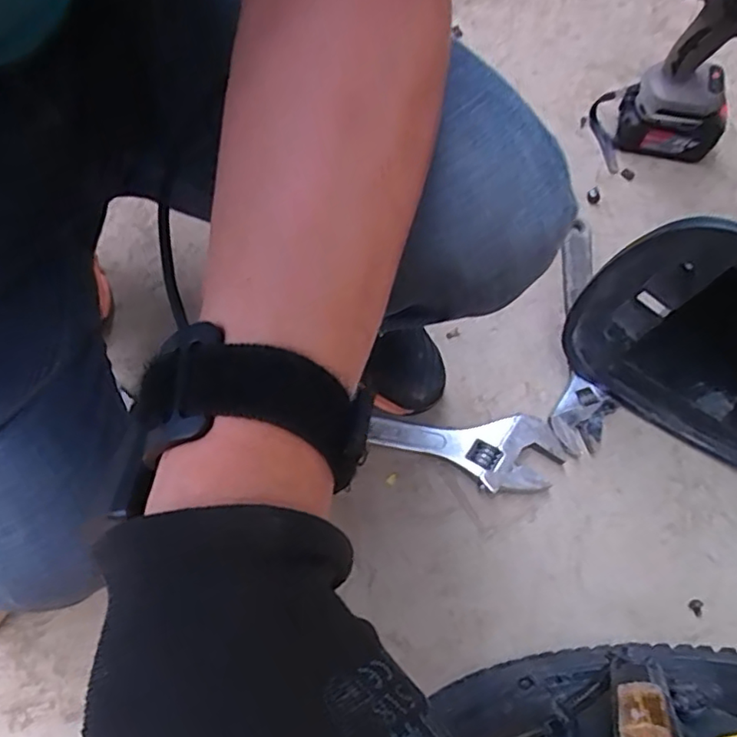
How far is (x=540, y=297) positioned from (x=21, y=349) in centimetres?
57.8

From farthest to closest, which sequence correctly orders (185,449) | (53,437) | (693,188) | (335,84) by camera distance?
(693,188), (53,437), (335,84), (185,449)

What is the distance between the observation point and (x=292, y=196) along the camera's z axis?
0.591 feet

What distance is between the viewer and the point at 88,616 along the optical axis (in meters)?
0.590

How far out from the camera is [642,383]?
0.697 m

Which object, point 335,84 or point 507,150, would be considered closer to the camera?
point 335,84

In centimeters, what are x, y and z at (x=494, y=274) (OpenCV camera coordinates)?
(5.4, -4.0, 27.7)

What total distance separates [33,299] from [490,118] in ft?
0.938

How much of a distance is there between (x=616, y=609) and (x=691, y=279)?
0.333 m

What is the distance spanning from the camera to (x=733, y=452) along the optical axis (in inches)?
27.33

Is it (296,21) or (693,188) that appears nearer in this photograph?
(296,21)

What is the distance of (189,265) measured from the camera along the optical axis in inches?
29.16

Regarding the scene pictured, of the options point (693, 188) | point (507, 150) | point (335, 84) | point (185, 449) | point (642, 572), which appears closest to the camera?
point (185, 449)

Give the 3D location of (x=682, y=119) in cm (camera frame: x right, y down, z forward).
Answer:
(39.7, -31.3, 84.0)

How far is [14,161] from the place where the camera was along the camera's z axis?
0.369 metres

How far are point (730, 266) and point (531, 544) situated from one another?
0.320m

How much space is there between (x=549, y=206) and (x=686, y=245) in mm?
322

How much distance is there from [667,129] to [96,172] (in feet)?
2.430

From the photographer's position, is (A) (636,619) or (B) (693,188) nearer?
(A) (636,619)

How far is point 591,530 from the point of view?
0.660 m

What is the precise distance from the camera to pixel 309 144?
18.8 cm

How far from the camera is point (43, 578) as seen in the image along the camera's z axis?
1.169 feet

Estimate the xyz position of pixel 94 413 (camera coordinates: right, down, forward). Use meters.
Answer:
(-0.179, 0.030, 0.391)
